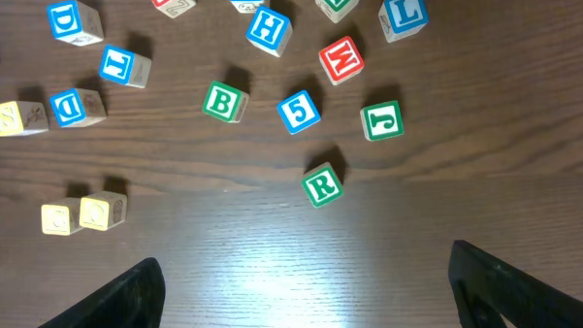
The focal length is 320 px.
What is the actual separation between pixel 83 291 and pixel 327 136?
326mm

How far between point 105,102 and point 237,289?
0.24 m

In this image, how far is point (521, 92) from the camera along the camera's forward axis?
0.936 ft

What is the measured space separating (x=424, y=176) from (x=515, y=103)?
106mm

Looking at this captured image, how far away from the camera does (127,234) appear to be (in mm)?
345

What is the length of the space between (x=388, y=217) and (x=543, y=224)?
147mm

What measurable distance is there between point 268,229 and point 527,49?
29.8 centimetres

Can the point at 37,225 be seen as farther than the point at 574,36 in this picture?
Yes

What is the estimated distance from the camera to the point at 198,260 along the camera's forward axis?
340 millimetres

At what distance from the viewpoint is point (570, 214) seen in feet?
0.96

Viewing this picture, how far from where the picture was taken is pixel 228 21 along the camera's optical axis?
11.99 inches

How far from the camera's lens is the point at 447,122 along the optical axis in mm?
295

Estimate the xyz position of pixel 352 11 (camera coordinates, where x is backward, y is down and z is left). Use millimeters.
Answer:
(-291, -143, -57)

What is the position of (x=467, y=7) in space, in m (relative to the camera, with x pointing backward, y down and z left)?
(-0.281, -0.143, -0.160)

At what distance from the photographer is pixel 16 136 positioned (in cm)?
34.4

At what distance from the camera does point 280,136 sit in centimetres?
31.3

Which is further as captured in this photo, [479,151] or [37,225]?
[37,225]

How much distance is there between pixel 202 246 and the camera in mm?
337

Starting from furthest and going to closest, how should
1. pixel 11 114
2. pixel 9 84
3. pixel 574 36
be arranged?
pixel 9 84, pixel 11 114, pixel 574 36

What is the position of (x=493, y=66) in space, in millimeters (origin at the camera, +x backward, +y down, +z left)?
(-285, -90, -186)

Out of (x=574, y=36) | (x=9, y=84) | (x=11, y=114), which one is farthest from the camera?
(x=9, y=84)

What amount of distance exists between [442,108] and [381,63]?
0.07 m
